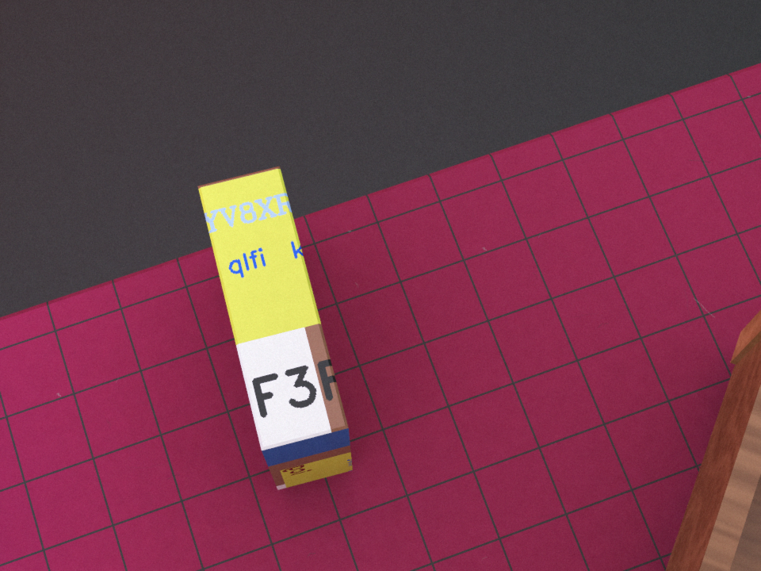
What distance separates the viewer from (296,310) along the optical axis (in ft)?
1.347

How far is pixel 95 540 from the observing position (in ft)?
1.503

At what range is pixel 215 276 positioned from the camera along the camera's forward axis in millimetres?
488

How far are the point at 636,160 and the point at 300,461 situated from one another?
6.93 inches

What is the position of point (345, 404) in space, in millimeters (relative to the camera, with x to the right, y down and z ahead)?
(-12, 42, 473)

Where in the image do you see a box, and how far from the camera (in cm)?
[277, 328], 40.9 cm

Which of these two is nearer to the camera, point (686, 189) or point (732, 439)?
point (732, 439)

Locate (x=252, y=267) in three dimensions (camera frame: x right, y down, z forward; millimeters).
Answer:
(-40, -6, 415)

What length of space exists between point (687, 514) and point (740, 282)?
93 mm

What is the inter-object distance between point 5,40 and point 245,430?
1.213 metres

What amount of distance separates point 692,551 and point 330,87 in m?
1.193

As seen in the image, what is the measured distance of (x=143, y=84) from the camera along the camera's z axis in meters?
1.550

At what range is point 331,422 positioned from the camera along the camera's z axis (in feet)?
1.311

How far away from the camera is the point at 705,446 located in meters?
0.469

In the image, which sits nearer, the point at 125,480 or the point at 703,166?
the point at 125,480

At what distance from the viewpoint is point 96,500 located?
46.2 cm

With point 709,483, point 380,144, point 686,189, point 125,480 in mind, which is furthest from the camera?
point 380,144

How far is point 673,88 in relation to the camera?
155.0 centimetres
